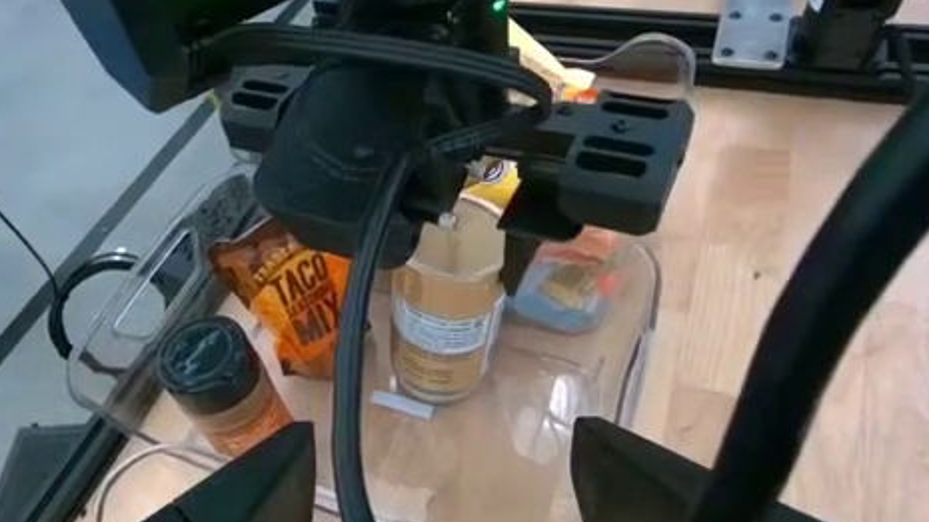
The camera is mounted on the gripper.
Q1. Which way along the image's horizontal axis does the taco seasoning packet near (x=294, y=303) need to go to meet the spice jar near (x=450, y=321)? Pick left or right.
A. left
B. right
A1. B. right

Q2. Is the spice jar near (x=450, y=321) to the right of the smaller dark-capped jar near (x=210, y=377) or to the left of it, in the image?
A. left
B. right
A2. B. right

